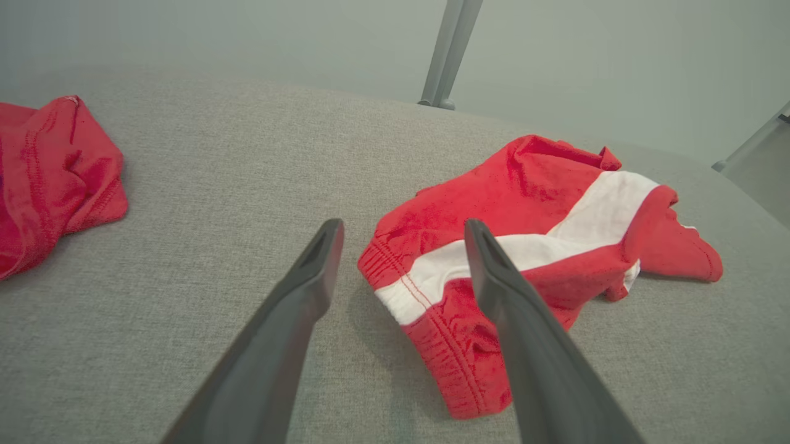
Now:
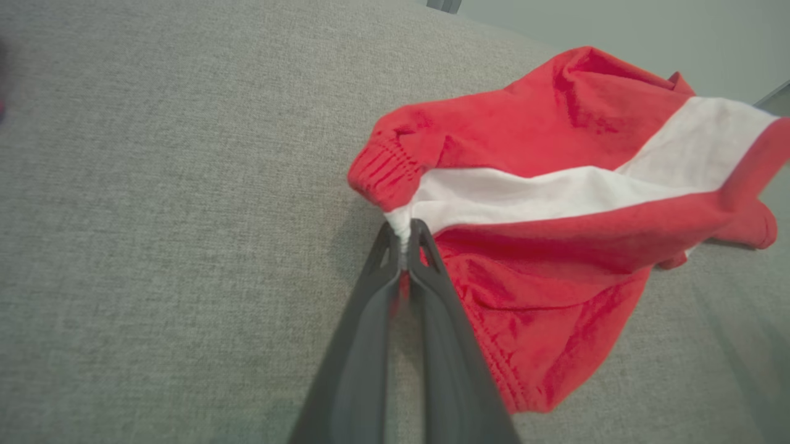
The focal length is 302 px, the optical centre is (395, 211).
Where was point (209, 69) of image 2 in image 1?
[261, 171]
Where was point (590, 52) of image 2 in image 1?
[534, 138]
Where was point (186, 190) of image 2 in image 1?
[249, 255]
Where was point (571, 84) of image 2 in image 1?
[521, 164]
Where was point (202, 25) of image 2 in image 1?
[254, 140]
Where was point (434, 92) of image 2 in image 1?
[419, 175]
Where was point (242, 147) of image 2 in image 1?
[285, 224]
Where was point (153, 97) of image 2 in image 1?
[225, 193]
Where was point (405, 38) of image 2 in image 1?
[398, 135]
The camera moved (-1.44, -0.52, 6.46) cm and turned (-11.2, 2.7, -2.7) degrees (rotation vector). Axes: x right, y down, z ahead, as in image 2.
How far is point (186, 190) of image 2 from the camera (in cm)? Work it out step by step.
Match in image 1: (249, 255)
Lens distortion: small
Corrected for the turn = (249, 255) rotated by (11.2, -2.7, 2.7) degrees = (232, 189)
Shift in x = 232 - 186 = 46 px
Pixels from centre = 232 - 395 = -163 px
Depth = (focal length * move right - pixels from centre * move ahead) / shift = (302 * (-1.44) - (-163) * 6.46) / 46 = (-434.88 - (-1052.98)) / 46 = 618.1 / 46 = 13.4 cm
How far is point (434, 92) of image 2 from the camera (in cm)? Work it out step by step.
Match in image 1: (419, 175)
Lens distortion: small
Corrected for the turn = (419, 175) rotated by (11.2, -2.7, 2.7) degrees = (409, 114)
Shift in x = 409 - 434 = -25 px
Pixels from centre = 409 - 395 = 14 px
Depth = (focal length * move right - pixels from centre * move ahead) / shift = (302 * (-1.44) - 14 * 6.46) / (-25) = (-434.88 - 90.44) / (-25) = -525.32 / (-25) = 21.0 cm
